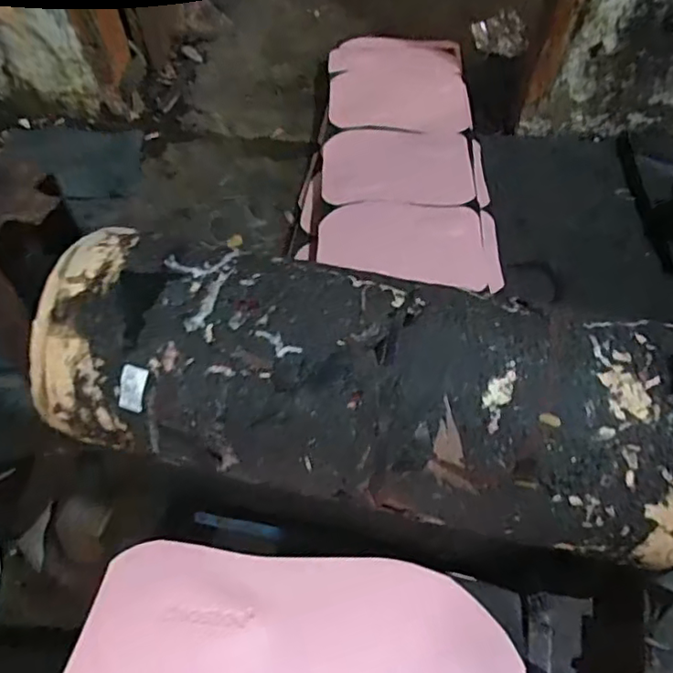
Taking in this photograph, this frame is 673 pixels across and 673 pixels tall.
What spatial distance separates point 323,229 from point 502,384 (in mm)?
661

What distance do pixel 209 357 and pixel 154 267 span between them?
0.06m

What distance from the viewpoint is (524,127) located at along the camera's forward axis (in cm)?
110.0

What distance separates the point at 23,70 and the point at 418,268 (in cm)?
79.1

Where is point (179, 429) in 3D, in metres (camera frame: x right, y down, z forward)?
(-0.080, 0.047, 0.302)

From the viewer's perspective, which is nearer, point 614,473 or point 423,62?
point 614,473

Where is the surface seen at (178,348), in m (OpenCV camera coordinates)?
(-0.078, 0.006, 0.294)

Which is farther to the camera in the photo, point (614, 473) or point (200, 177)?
point (200, 177)

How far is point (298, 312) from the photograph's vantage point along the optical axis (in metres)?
0.30

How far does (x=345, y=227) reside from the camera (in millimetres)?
906

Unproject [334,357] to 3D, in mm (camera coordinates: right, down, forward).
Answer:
(-1, 10, 288)

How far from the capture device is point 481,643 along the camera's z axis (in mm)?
360

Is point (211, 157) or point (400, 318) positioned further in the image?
point (211, 157)

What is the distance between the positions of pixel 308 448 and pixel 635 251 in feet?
2.96

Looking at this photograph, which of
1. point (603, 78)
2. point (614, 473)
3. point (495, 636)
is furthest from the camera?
point (603, 78)

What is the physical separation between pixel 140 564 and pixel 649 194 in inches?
39.67

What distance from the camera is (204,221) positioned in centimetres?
101.4

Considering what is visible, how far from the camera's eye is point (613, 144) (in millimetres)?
1071

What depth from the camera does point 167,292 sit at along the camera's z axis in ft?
1.00

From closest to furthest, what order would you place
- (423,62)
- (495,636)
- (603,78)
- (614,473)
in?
(614,473)
(495,636)
(603,78)
(423,62)

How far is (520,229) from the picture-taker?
1074mm

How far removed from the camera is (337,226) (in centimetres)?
90.5

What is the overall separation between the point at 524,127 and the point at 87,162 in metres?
0.81
